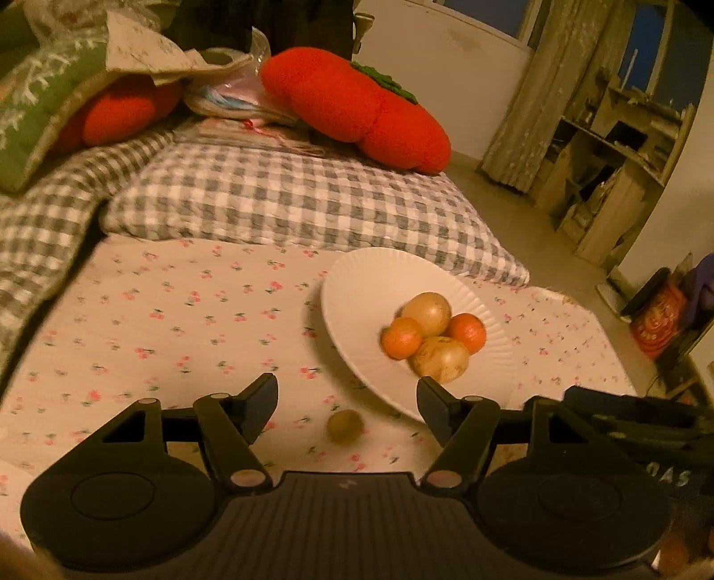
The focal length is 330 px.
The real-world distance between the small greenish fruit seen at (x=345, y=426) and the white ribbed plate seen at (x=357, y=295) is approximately 0.135 meters.
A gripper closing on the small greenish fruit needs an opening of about 0.031 meters.
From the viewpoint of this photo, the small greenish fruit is 0.243 meters away.
